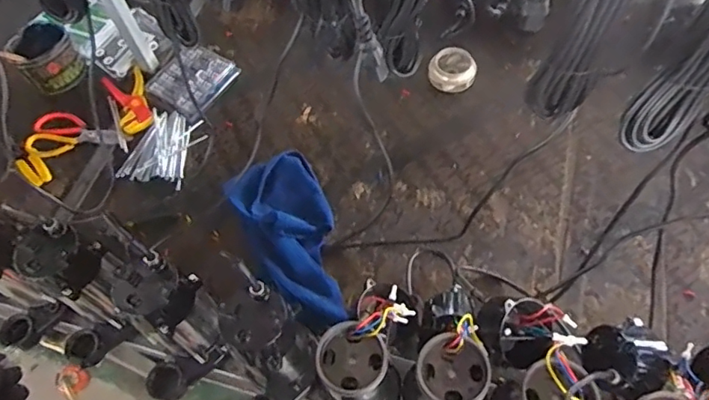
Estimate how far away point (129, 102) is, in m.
1.105
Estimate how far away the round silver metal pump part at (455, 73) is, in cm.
111.9
